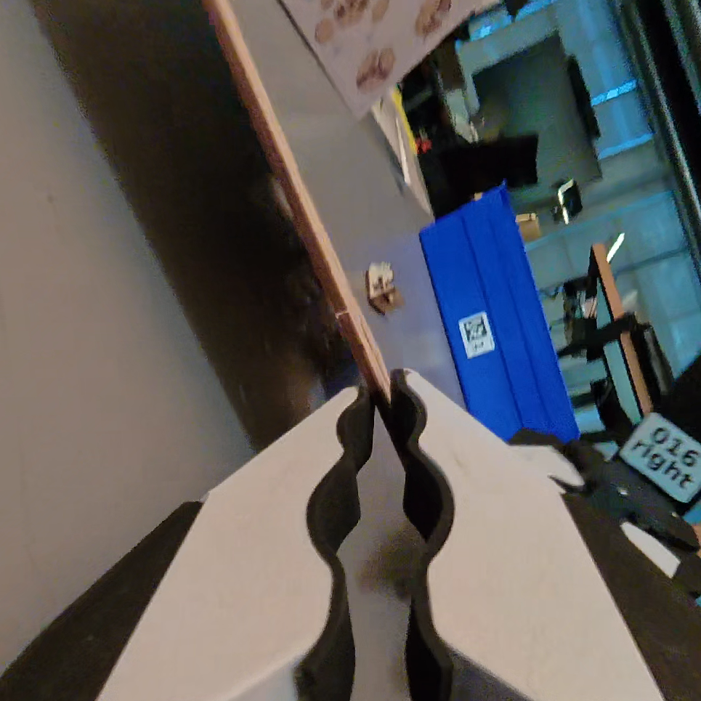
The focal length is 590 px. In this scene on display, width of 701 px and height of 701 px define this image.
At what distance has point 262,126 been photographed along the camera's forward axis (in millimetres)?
138

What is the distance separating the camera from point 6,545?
9.5 centimetres

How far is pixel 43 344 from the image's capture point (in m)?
0.119

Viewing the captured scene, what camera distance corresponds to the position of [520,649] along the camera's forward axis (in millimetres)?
65

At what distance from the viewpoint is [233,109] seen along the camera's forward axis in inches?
10.31

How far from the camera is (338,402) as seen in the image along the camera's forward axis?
0.122 meters

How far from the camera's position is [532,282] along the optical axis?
1.975 ft

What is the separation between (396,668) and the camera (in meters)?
0.218

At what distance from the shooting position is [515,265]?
0.614 metres
